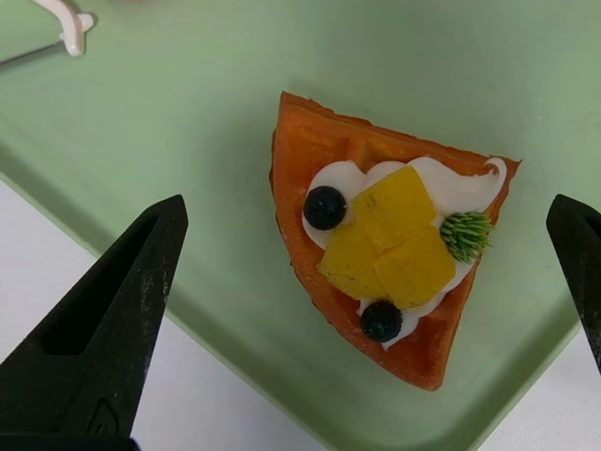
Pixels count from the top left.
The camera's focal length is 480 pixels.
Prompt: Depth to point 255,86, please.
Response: 19.3 cm.

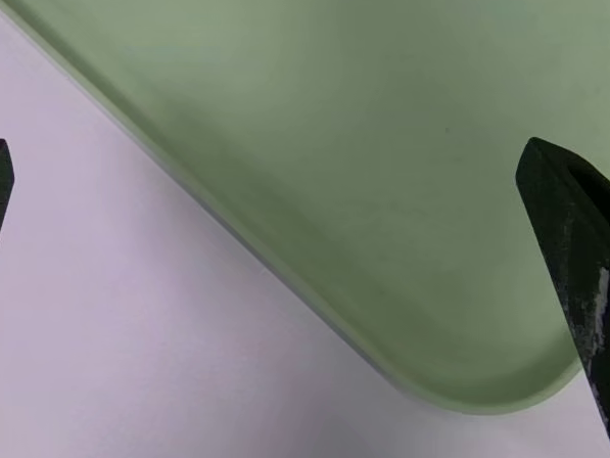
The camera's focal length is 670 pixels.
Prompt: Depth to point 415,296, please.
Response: 22.3 cm.

